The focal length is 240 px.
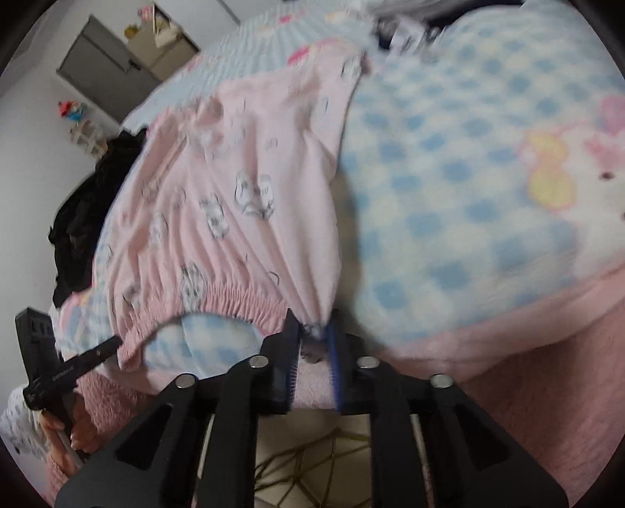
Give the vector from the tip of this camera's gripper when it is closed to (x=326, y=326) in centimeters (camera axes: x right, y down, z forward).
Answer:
(0.7, -0.3, -1.9)

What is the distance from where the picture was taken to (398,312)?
109 millimetres

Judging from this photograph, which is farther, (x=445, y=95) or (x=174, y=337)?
(x=174, y=337)

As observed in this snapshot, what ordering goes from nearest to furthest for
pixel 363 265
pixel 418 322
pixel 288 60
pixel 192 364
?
pixel 418 322 < pixel 363 265 < pixel 192 364 < pixel 288 60

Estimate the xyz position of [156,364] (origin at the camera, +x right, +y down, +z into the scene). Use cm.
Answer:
(-14.6, 10.4, 17.7)

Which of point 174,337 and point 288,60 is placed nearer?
point 174,337

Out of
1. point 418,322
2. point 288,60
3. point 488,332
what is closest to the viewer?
point 488,332

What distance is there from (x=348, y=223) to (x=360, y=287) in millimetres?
38

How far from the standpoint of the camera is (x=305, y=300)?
0.378ft

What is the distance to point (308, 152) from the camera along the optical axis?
0.487 feet

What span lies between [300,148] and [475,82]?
14.9cm

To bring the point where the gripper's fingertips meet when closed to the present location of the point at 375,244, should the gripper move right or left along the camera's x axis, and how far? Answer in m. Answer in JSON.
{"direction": "right", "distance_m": 0.034}

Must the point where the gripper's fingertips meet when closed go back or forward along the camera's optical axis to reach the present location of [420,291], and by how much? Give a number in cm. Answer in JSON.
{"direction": "back", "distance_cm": 2.3}

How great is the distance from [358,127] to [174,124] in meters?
0.290

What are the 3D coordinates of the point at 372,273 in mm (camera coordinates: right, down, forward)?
(32, 10, 121)

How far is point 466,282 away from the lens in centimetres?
9.4

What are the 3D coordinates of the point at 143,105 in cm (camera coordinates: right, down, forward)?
(-100.2, -89.5, 97.4)

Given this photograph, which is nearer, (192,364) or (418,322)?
(418,322)

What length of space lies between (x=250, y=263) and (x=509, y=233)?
145 millimetres

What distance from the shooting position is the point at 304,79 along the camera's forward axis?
20.5 centimetres

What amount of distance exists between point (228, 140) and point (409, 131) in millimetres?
164

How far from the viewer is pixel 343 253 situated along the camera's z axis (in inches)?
5.19

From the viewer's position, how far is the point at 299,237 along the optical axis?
5.04 inches

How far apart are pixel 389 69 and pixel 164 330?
0.313 metres

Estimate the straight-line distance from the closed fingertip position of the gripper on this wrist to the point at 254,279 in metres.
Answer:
0.042

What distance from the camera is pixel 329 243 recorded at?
4.82 inches

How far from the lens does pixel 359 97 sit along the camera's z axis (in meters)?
0.165
